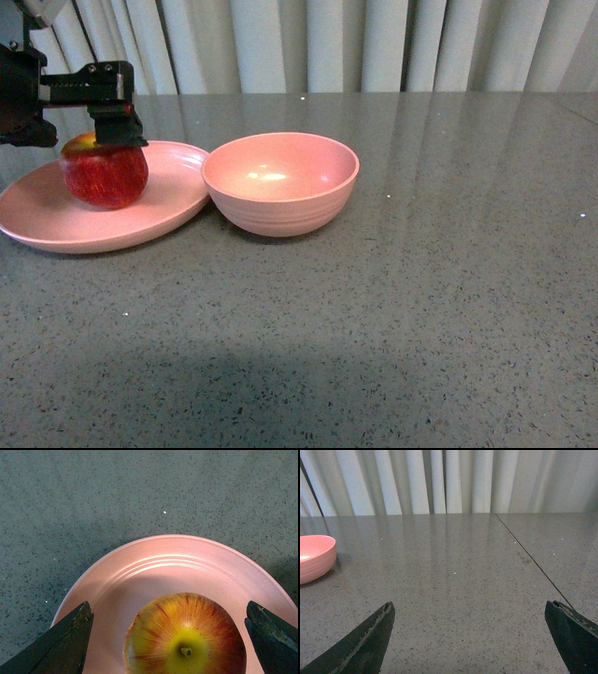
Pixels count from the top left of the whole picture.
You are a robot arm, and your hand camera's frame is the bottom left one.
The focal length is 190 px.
Can you tell how far the plate at pixel (153, 562) is from the camera (cm)? A rough figure will do. Digits only.
Answer: 18
how far left-right is the apple at pixel (186, 636) relative to the hand
(in cm) A rough figure will do. Digits only. Use signs: + is right.
Answer: 1
does the gripper's pointing line pass within 4.7cm of the plate at pixel (153, 562)
Write 1 for yes and 0 for no.
Answer: 1
